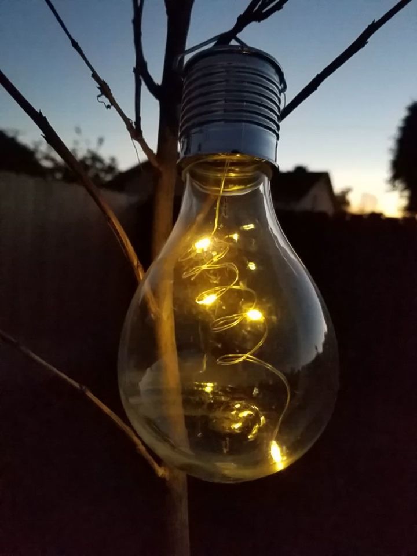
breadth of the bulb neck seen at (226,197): 1.4 inches
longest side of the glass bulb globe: 4.8 inches
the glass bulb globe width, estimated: 3.1 inches
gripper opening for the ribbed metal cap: 1.6 inches
